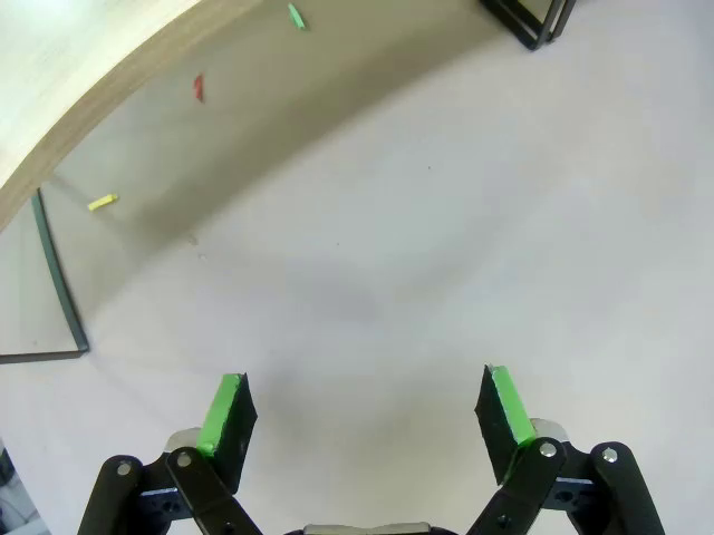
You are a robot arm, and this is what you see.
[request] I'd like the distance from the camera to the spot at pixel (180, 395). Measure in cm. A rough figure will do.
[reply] 24 cm.
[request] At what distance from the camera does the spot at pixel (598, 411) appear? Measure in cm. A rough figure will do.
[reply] 21 cm.
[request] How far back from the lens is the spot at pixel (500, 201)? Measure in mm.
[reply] 232 mm.
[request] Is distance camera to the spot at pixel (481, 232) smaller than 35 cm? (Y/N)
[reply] Y.
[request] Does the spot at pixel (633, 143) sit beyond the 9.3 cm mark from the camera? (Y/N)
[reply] Y.
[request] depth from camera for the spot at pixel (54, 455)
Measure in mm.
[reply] 254 mm.
